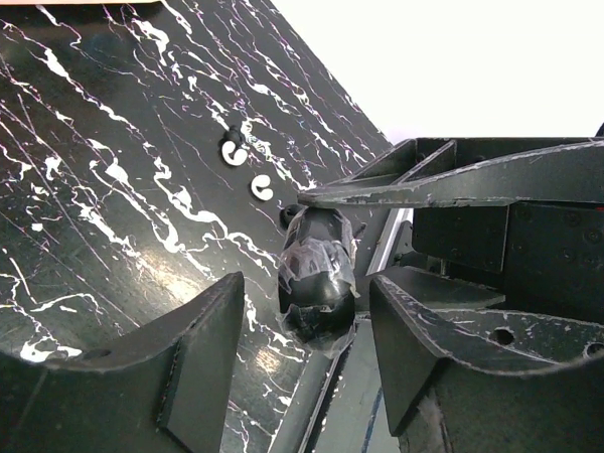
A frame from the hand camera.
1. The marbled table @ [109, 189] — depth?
33.4 cm
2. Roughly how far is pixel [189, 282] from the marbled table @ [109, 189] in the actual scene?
10.4 cm
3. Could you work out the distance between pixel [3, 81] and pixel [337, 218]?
31.9 cm
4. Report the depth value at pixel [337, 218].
14.9 cm
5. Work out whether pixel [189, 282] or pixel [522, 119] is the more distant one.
pixel [522, 119]
